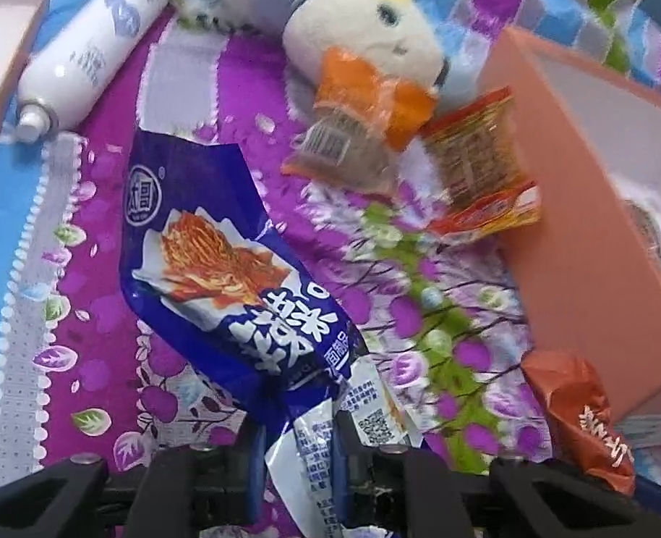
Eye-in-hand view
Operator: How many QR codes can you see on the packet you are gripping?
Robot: One QR code
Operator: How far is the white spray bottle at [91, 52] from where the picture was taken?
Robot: 13.6 inches.
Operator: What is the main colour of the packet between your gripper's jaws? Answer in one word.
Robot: Blue
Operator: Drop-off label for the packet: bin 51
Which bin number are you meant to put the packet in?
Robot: Bin 51
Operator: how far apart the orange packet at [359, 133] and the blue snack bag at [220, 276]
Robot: 10.4 inches.
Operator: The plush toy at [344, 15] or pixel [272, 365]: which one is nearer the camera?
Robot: Pixel [272, 365].
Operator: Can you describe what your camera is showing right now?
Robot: My gripper is holding a blue snack packet above a colourful patterned cloth, with other small packets, a plush toy, a white bottle-like container and an orange-pink box around it.
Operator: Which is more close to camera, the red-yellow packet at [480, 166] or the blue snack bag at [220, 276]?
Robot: The blue snack bag.
